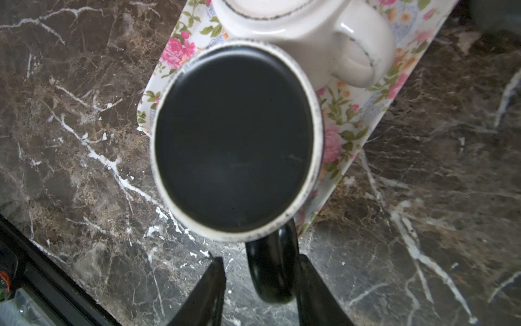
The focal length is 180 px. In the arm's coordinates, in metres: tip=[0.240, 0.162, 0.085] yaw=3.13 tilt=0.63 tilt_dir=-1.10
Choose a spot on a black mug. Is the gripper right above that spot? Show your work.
Black mug: at (234, 135)
Going straight down, the gripper lands at: (258, 265)
Offset right in the picture ≈ -0.002 m
Offset up in the picture ≈ 0.059 m
Picture right, in the arm's axes = (cos(yaw), sin(yaw)) = (cos(3.13), sin(3.13)) = (-1.000, 0.012)
Picture up, in the arm's axes = (-sin(yaw), cos(yaw)) = (-0.012, -1.000)
Move = offset right · picture right + offset up · picture up = -0.002 · (-1.000, 0.012) + 0.059 · (-0.012, -1.000) = (0.001, -0.059) m
New position = tip + move = (0.240, 0.162) + (0.001, -0.059) = (0.241, 0.103) m
Length of the move = √(0.001² + (-0.059)²) = 0.059 m
Lined up (within 0.02 m)? 0.059 ≥ 0.02, so no
